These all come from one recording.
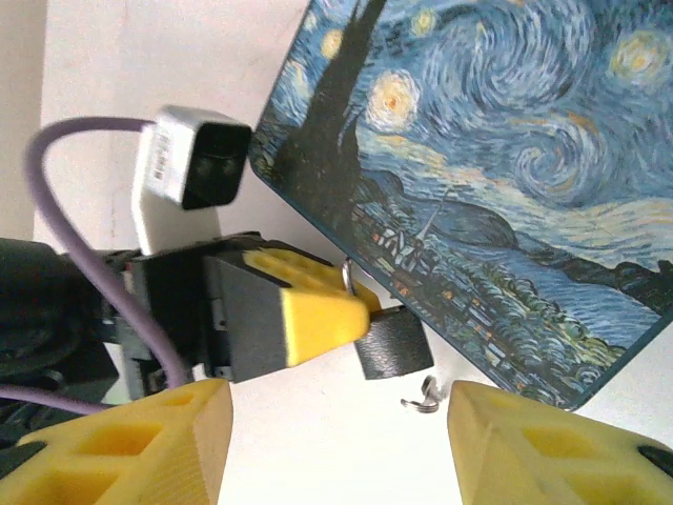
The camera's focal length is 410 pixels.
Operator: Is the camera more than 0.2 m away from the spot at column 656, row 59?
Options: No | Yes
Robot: No
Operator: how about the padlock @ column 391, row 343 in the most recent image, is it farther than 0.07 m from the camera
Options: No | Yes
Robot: Yes
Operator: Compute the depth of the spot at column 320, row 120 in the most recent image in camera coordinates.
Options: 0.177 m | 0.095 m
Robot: 0.177 m
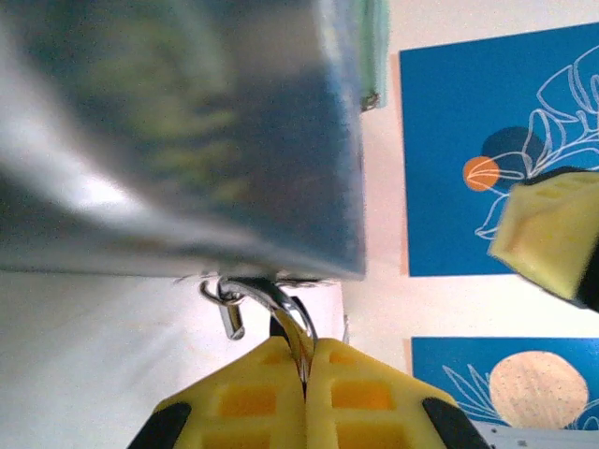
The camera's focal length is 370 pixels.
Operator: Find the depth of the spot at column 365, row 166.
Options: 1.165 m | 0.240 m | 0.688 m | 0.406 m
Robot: 0.688 m
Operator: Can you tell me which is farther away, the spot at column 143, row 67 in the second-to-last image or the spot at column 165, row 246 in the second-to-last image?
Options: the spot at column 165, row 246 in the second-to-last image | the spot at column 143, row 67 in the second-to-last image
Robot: the spot at column 143, row 67 in the second-to-last image
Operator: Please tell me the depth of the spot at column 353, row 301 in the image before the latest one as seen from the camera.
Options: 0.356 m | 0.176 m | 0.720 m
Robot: 0.176 m
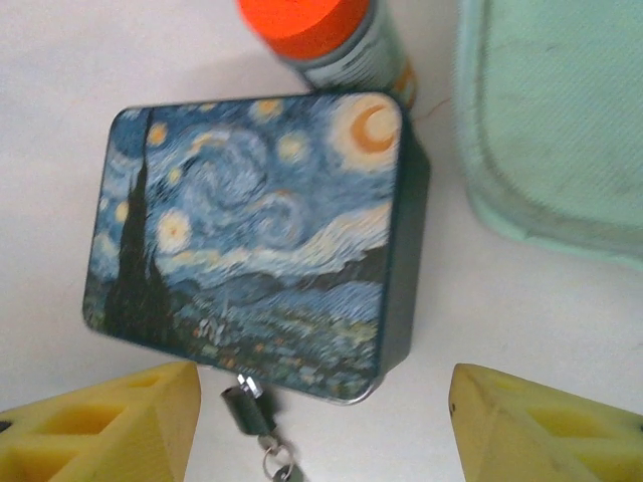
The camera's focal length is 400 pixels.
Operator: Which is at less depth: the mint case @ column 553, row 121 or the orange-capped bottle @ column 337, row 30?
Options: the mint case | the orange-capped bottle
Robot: the mint case
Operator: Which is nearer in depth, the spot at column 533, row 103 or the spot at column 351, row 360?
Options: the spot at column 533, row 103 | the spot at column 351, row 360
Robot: the spot at column 533, row 103
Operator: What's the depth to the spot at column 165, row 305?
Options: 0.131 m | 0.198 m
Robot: 0.198 m
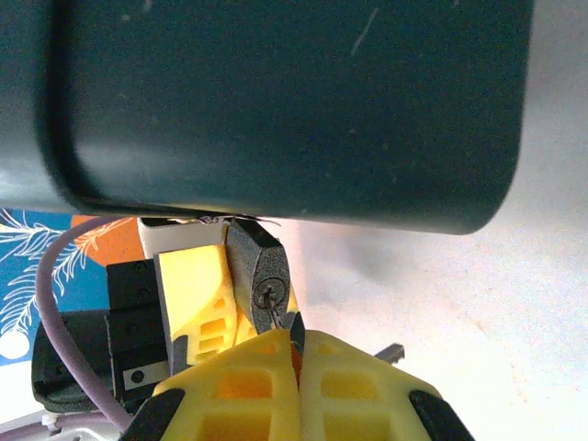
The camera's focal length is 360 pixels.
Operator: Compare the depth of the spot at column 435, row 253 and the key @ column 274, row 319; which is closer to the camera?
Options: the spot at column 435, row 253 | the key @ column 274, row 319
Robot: the key @ column 274, row 319
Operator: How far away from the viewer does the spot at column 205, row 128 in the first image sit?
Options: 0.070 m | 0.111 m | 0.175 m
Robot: 0.175 m
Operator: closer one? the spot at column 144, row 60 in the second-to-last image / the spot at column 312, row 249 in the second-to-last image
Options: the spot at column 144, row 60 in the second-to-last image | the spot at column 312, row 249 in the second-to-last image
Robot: the spot at column 312, row 249 in the second-to-last image
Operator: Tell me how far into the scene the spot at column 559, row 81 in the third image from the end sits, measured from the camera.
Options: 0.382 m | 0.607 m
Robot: 0.607 m
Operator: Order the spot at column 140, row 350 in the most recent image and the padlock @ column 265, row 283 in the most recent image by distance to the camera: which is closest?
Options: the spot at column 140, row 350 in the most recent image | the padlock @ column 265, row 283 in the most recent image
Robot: the padlock @ column 265, row 283 in the most recent image
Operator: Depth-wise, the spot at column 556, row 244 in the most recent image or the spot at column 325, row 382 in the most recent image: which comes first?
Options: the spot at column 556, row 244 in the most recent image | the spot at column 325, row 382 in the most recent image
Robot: the spot at column 325, row 382 in the most recent image
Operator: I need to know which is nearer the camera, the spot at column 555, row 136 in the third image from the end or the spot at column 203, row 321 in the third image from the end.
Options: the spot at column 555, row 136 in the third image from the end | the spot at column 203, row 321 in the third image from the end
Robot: the spot at column 203, row 321 in the third image from the end
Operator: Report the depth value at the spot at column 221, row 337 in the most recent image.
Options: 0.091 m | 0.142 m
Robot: 0.142 m
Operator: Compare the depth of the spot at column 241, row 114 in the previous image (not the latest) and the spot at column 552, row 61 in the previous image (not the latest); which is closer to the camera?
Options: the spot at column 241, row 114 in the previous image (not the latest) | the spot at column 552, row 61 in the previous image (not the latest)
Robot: the spot at column 552, row 61 in the previous image (not the latest)
